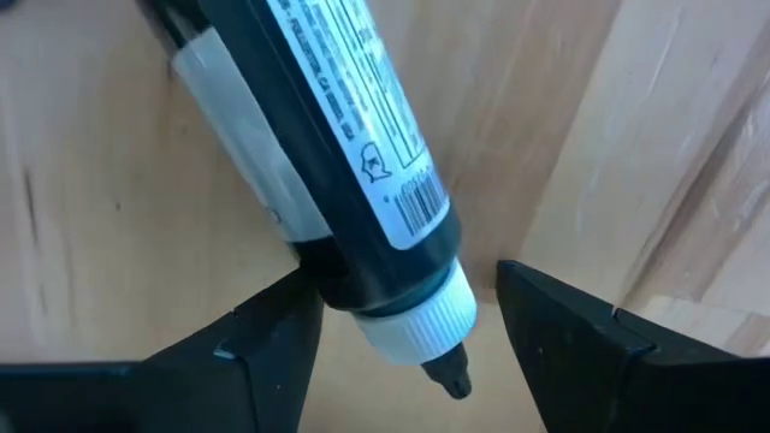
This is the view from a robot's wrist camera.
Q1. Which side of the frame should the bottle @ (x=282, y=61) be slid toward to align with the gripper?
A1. Right.

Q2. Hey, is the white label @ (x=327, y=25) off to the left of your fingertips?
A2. Yep.

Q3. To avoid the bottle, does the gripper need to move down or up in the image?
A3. Down.

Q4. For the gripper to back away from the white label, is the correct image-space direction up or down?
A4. Down.

